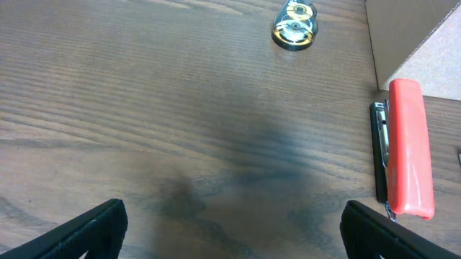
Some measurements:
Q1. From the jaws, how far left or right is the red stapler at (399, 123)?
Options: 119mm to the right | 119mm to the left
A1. 119mm to the right

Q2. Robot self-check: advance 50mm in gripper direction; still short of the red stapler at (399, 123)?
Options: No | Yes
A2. Yes

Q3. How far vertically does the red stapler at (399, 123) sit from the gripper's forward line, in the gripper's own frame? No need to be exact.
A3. 4mm up

